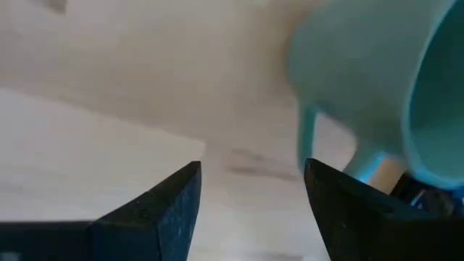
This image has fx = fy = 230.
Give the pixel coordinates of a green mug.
(377, 86)

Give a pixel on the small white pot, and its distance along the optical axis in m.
not found

